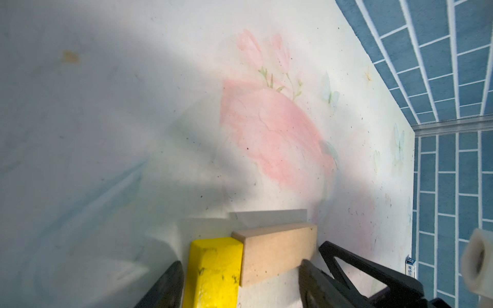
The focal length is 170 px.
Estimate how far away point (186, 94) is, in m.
0.10
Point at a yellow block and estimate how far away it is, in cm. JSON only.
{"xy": [213, 272], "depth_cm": 9.7}
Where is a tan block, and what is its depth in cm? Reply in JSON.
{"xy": [277, 250], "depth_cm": 12.9}
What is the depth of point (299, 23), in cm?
17.1
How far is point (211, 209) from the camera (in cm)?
10.8
